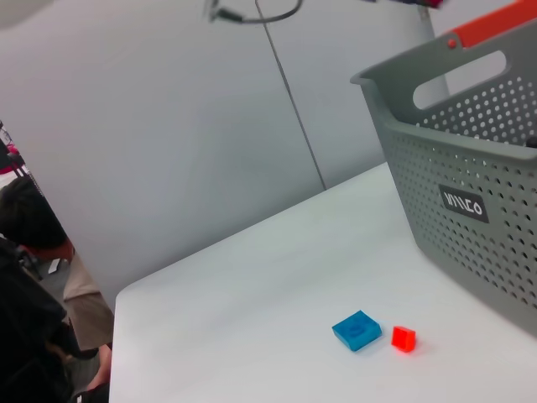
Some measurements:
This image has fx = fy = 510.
### Tell me the width of the small red block at pixel column 404, row 339 in the real world. Give it in inches. Number only.
0.7

### Tell me how wide the blue block at pixel column 358, row 329 is. Give it in inches. Number only.
1.3

